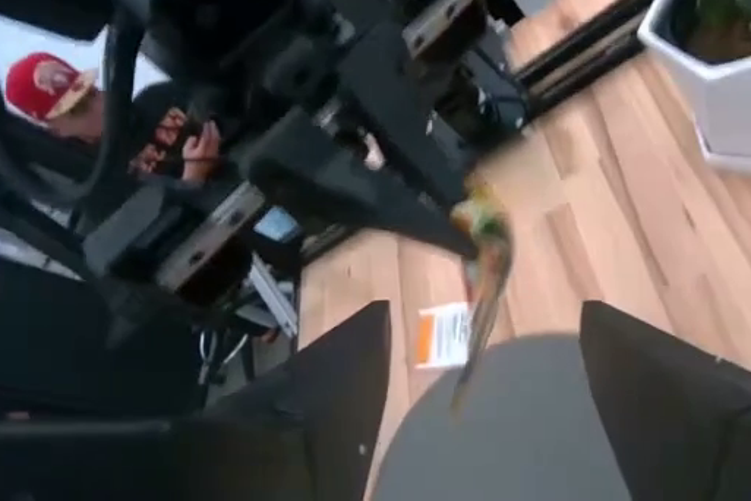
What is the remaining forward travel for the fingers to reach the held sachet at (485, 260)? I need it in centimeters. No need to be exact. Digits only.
5

